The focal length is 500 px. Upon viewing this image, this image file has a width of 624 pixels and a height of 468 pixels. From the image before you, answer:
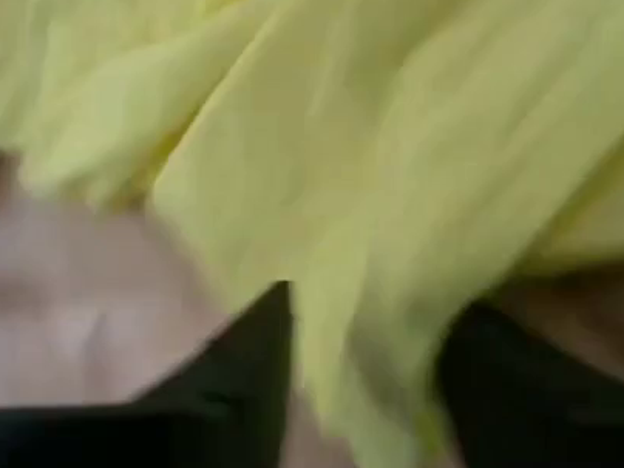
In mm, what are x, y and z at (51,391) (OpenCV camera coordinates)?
(-131, 79, 257)

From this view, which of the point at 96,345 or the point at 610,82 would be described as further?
the point at 96,345

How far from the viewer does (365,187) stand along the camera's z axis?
5.08 inches

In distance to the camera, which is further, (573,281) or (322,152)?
(322,152)

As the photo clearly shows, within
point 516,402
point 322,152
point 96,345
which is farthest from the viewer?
point 96,345

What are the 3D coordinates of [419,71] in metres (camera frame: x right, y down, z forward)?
(0.026, -0.040, 0.120)

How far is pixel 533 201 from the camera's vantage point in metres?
0.097

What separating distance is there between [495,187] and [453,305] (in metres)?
0.025

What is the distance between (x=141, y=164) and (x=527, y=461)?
154 mm

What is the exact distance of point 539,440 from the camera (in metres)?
0.069

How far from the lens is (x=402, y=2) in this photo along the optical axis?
0.121m

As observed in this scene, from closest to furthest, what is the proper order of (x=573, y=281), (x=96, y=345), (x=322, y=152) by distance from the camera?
(x=573, y=281) → (x=322, y=152) → (x=96, y=345)

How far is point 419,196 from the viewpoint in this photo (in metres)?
0.109

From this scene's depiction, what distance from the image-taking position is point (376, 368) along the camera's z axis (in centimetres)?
11.3

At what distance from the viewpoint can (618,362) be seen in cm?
9.9

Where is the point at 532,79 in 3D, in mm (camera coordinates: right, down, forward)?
(45, -32, 101)

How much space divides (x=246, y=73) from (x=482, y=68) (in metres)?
0.066

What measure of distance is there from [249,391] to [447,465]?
0.077m

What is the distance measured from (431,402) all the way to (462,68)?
0.247ft

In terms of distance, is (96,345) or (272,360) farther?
(96,345)

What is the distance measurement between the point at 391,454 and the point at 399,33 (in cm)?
10.2

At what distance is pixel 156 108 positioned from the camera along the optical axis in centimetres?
16.7

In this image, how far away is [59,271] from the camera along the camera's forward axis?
0.866 ft
